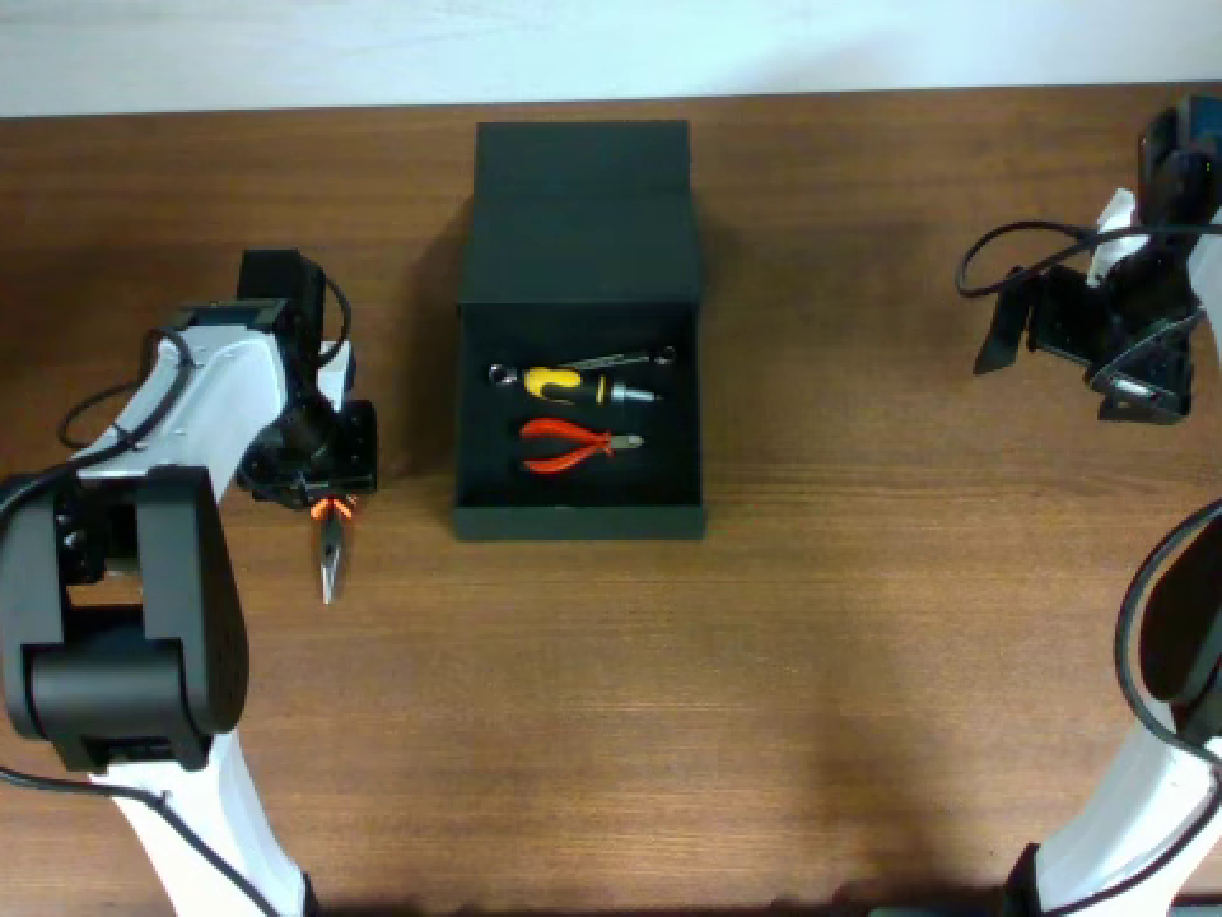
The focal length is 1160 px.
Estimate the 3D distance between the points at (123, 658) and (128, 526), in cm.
6.4
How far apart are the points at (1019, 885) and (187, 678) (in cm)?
51.8
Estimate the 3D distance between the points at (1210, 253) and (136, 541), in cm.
55.6
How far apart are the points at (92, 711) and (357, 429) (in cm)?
38.7
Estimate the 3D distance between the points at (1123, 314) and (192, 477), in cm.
55.6
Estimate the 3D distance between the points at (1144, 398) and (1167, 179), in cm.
18.3
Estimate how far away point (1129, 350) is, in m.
0.74
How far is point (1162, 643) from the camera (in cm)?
54.8
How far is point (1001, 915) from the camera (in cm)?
70.3
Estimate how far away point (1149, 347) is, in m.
0.73
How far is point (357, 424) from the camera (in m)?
0.88
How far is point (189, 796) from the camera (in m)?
0.56
